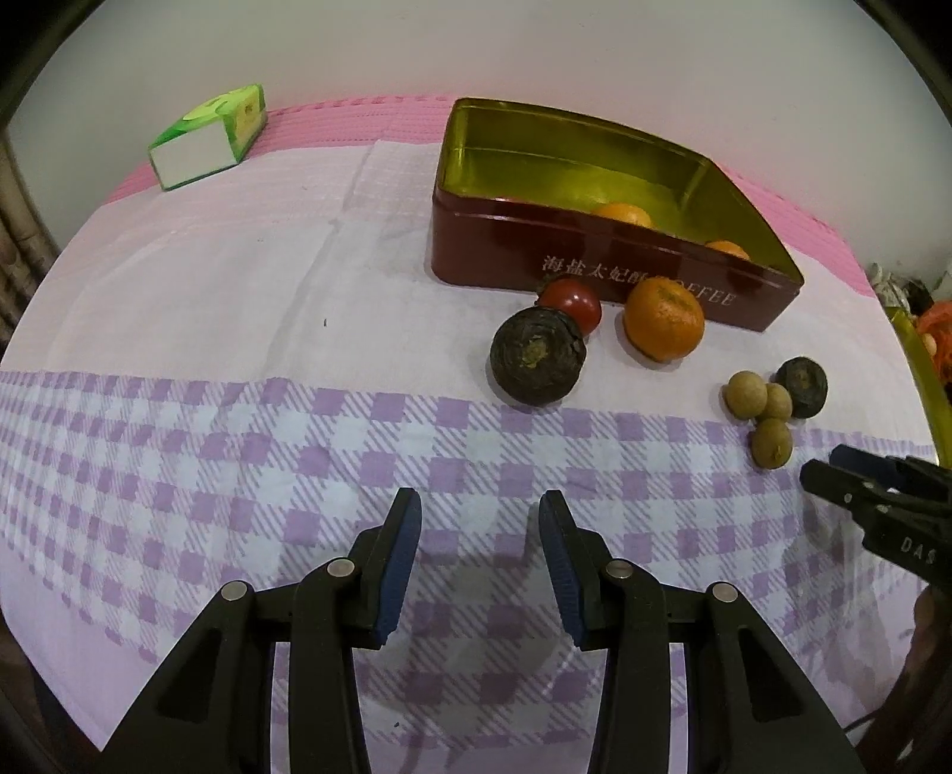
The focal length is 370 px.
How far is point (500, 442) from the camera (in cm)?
14.0
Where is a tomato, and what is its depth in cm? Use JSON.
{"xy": [566, 294], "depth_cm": 14.9}
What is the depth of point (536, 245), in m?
0.154
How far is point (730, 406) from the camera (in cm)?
15.4
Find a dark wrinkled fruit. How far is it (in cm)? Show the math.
Position in the image: (536, 353)
Edge pixels: (520, 401), (553, 309)
Span in pixels = √((553 - 520)² + (401 - 309)²) = 98 px
True span ≈ 3.8 cm
Distance = focal length · true span / span in pixels = 370 · 3.8 / 98 = 14.3 cm
